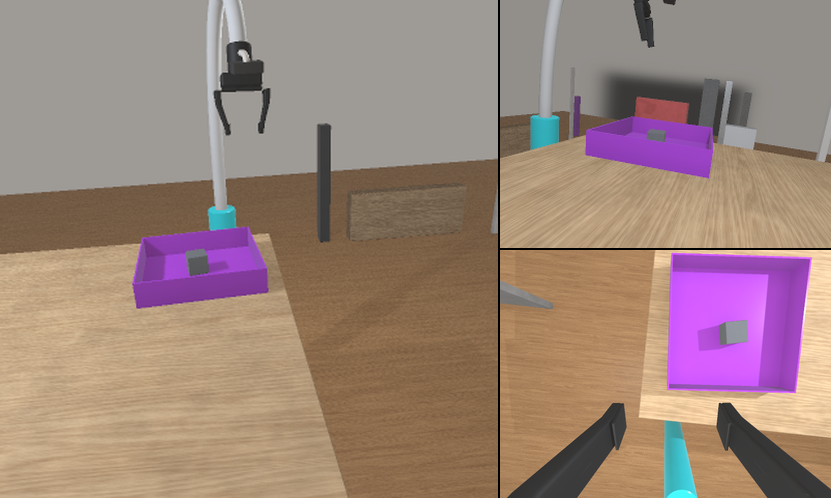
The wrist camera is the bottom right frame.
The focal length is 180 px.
Which of the spot at pixel (701, 468) or the block at pixel (733, 332) is the shorter distance from the camera? -> the block at pixel (733, 332)
Which of the spot at pixel (599, 343) or the bin at pixel (733, 298) is the shorter distance from the camera? -> the bin at pixel (733, 298)
Which of the spot at pixel (605, 488) or the spot at pixel (541, 290) is the shorter distance from the camera? -> the spot at pixel (541, 290)
Find the depth of the spot at pixel (532, 392). -> roughly 1.27 m
What's the camera depth reading for the spot at pixel (522, 423)? -> roughly 1.30 m
How far back from the lens is the spot at pixel (812, 439)? -> roughly 1.33 m
If I drew a straight line from the block at pixel (733, 332) to the bin at pixel (733, 298), how long would it be? -> roughly 0.09 m
